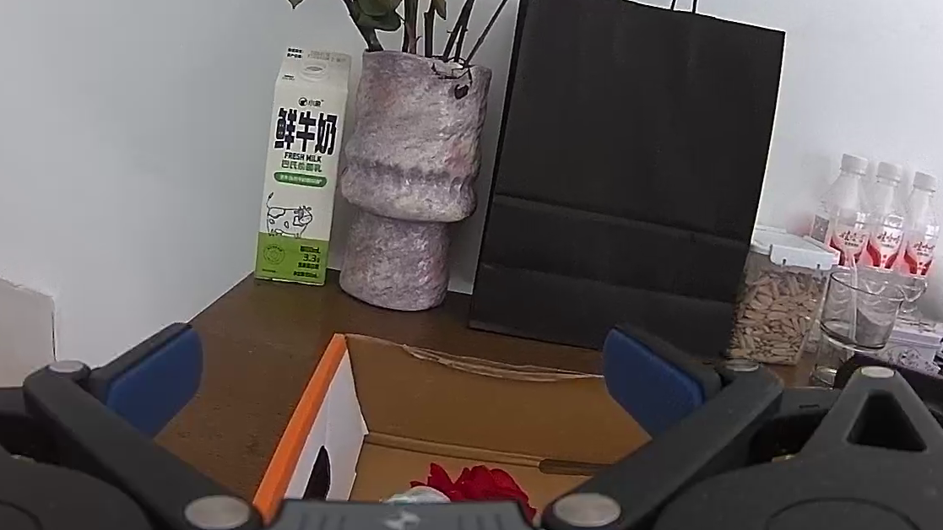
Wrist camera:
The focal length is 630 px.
- Perspective aside, which is smaller, the black paper bag located at [636, 113] or the milk carton located at [304, 124]?
= milk carton
- Which way along the image's horizontal axis does the milk carton located at [304, 124] need to go to meet the red flower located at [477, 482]? Reply with left or right.
= right
- The black paper bag located at [636, 113] stays put; if you carried the cardboard box located at [383, 410] there, would you move it right or left across the image?
= right
- Along the camera's depth axis, is the black paper bag located at [636, 113] farther or closer than the cardboard box located at [383, 410]?
= farther
- With the camera as the reference point, is the cardboard box located at [383, 410] farther or closer than the milk carton located at [304, 124]?
= closer
- To be at the milk carton located at [304, 124], must the red flower go farther from the camera or closer to it?
= farther
- The black paper bag located at [636, 113] doesn't move. Which direction in the frame, up or down, does the red flower have to travel to reach it?
= up
